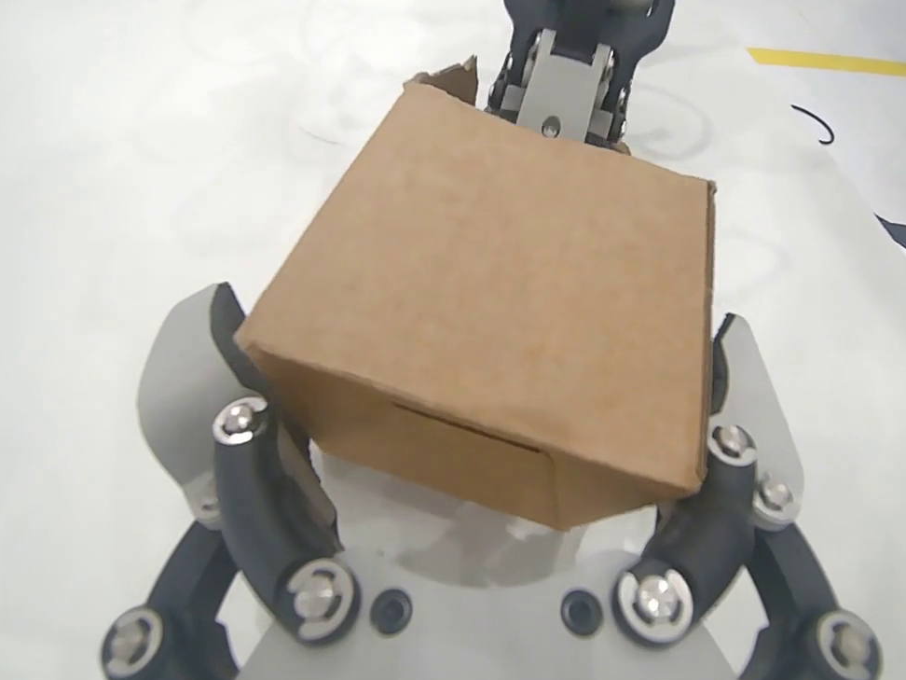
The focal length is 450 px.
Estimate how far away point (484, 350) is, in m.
0.077
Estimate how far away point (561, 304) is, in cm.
8.4
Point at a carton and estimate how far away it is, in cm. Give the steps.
Position in the image: (501, 302)
Edges: (298, 241), (708, 383)
Apparent span = sqrt((708 - 298)^2 + (383 - 241)^2) = 434 px
Physical span: about 8.1 cm
Distance from the camera = focal length * physical span / apparent span = 450 * 8.1 / 434 = 8.4 cm
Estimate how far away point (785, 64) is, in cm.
150.6
